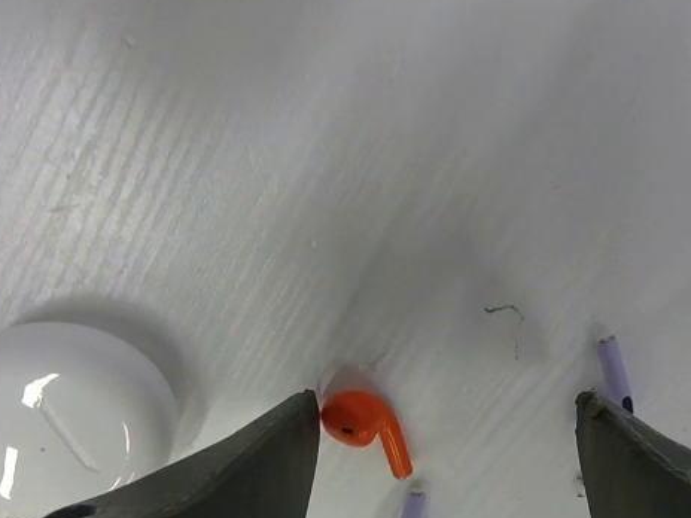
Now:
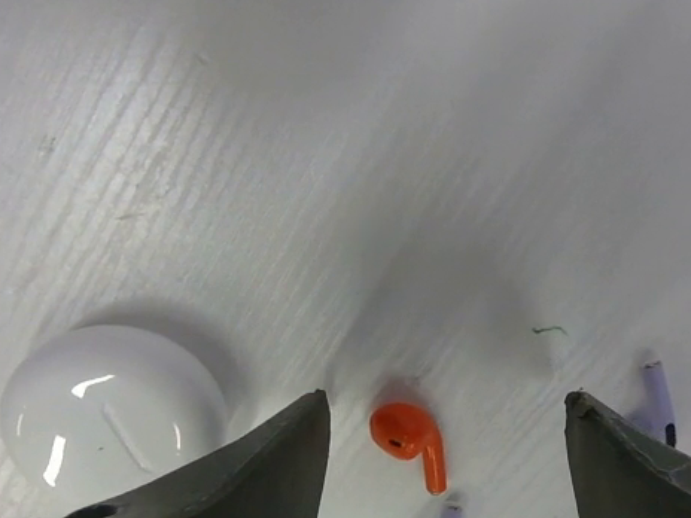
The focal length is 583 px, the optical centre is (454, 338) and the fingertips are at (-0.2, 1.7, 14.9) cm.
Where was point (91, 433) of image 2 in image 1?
[31, 433]
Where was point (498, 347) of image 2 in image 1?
[453, 329]
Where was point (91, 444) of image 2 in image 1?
[32, 444]
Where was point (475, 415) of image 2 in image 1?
[433, 399]
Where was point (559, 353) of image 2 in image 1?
[514, 332]
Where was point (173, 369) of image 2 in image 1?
[119, 366]
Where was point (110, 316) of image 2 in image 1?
[49, 313]
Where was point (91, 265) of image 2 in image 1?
[24, 261]
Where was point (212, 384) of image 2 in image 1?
[160, 380]
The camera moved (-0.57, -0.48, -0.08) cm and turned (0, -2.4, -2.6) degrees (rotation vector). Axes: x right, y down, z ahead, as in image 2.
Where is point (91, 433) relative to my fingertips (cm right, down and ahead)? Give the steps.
Match in image 1: (31, 433)
Lens distortion: small
Corrected for the turn = (31, 433) rotated by (0, 2.4, 2.6) degrees = (63, 412)
Shift in x = 63 - 91 = -28 px
Pixels from centre = 63 - 454 = -391 px
Depth = (focal length * move right - pixels from centre * move ahead) / shift = (583 * (-0.57) - (-391) * (-0.08)) / (-28) = (-332.31 - 31.28) / (-28) = -363.59 / (-28) = 13.0 cm
Right of the camera = (x - centre x) * depth / focal length = (91 - 454) * 13.0 / 583 = -8.1 cm
Down from the camera = (y - centre y) * depth / focal length = (433 - 338) * 13.0 / 583 = 2.1 cm
From the fingertips = (right, down, depth) - fingertips = (-8.1, 2.1, 13.0) - (-0.2, 1.7, 14.9) = (-7.9, 0.4, -1.9) cm
Between the fingers? no
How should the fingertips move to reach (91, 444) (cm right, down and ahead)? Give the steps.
Match in image 1: (32, 444)
Lens distortion: small
Corrected for the turn = (32, 444) rotated by (0, 2.4, 2.6) degrees = (64, 423)
Shift in x = 64 - 91 = -27 px
Pixels from centre = 64 - 454 = -390 px
Depth = (focal length * move right - pixels from centre * move ahead) / shift = (583 * (-0.57) - (-390) * (-0.08)) / (-27) = (-332.31 - 31.2) / (-27) = -363.51 / (-27) = 13.5 cm
Right of the camera = (x - centre x) * depth / focal length = (91 - 454) * 13.5 / 583 = -8.4 cm
Down from the camera = (y - centre y) * depth / focal length = (444 - 338) * 13.5 / 583 = 2.5 cm
From the fingertips = (right, down, depth) - fingertips = (-8.4, 2.5, 13.5) - (-0.2, 1.7, 14.9) = (-8.2, 0.8, -1.4) cm
Between the fingers? no
